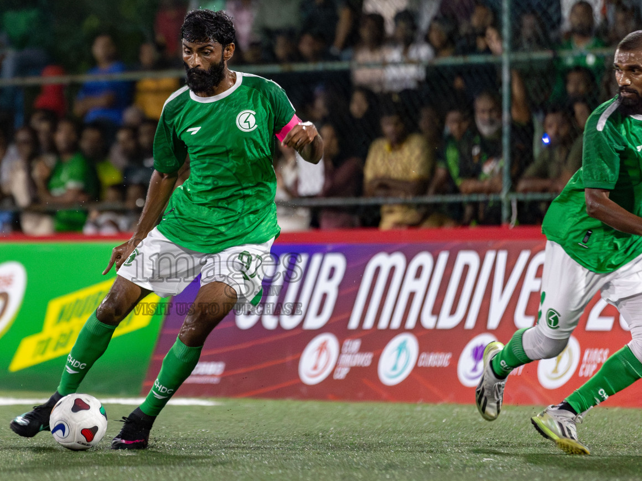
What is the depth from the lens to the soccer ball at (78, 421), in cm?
1036.7
